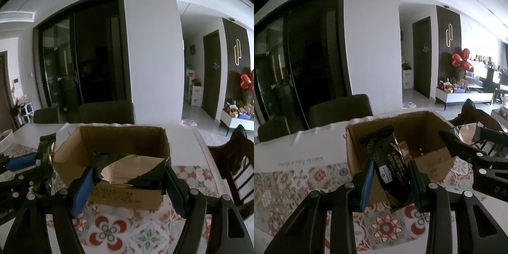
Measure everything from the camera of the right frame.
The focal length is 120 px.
Is it the open cardboard box at (429,125) or the black cheese cracker packet at (390,166) that's closer to the camera?

the black cheese cracker packet

Tell me the distance from the viewpoint to the surface at (449,68).

81.3 inches

Between the surface at (477,65) and the surface at (428,150), which is nearer the lens?

the surface at (428,150)

What depth would a depth sensor at the camera report for the surface at (418,139)?

14.5 inches

Let me know the depth of the surface at (424,68).

103.9 inches

depth of the surface at (297,192)

11.0 inches

Give me the depth of the surface at (322,118).

24.5 inches

Calculate the distance from the open cardboard box at (429,125) to the black cheese cracker packet at (390,166).

10.1 inches

